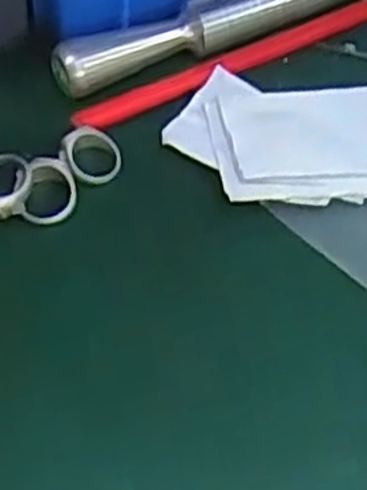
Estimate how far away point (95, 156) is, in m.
0.330
